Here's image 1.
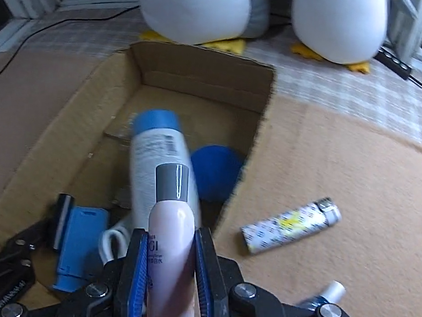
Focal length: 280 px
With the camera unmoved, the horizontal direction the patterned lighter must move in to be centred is left.
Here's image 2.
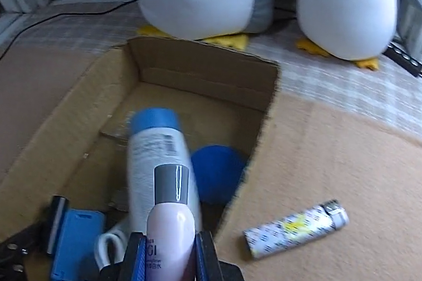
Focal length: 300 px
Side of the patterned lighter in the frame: right.
